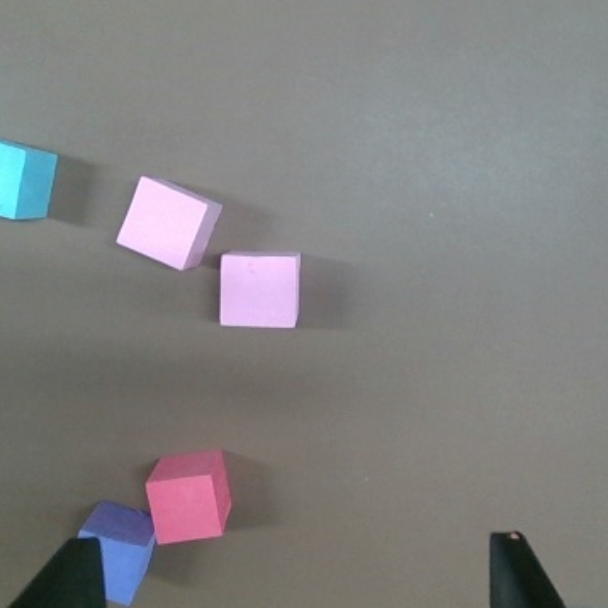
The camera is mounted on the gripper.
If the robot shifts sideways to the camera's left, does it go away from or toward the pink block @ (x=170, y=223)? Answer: toward
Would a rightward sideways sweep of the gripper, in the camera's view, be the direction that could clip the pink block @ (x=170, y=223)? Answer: no
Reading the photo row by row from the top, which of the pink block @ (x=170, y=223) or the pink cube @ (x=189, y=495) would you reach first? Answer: the pink block
